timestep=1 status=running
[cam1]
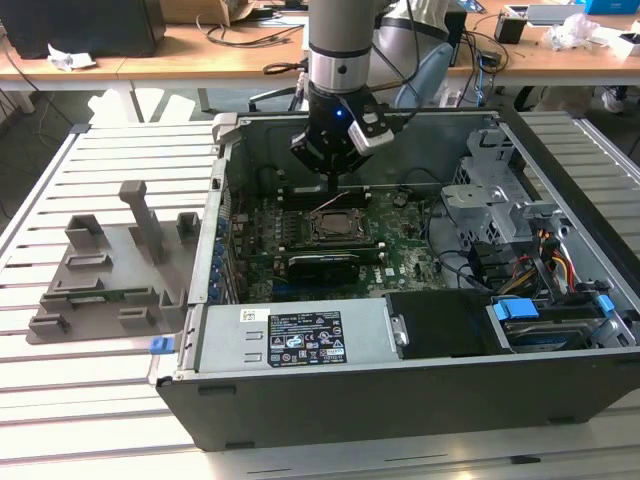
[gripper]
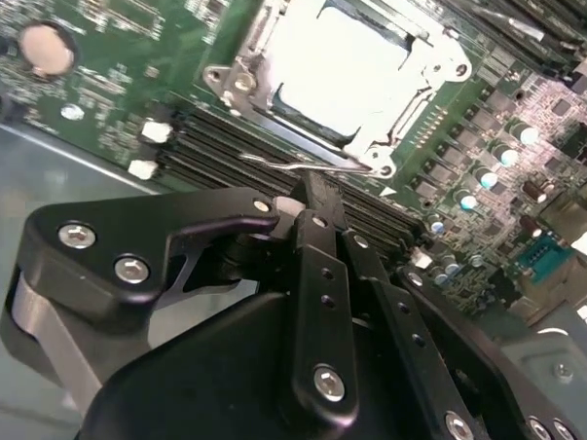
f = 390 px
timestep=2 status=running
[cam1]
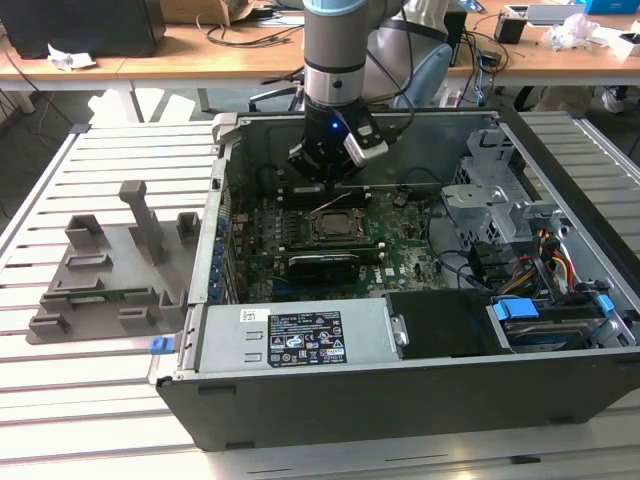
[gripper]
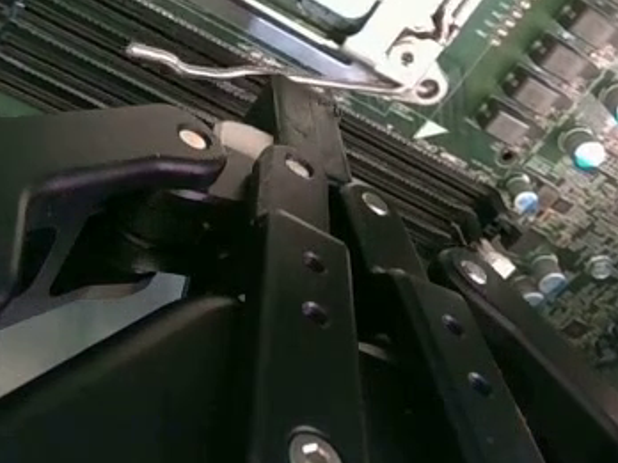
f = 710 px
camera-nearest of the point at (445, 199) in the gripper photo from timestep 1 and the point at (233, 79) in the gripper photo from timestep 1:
the point at (233, 79) in the gripper photo from timestep 1
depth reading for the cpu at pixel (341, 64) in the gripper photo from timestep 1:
162 millimeters
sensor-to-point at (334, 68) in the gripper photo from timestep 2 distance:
174 millimeters
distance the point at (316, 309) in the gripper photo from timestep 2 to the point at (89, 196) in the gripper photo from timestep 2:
34 millimeters
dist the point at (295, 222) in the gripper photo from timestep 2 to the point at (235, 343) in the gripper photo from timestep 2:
25 millimeters
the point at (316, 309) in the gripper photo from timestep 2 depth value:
89 millimeters
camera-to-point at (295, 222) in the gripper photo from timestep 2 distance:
103 millimeters
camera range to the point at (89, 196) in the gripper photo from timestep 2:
94 millimeters
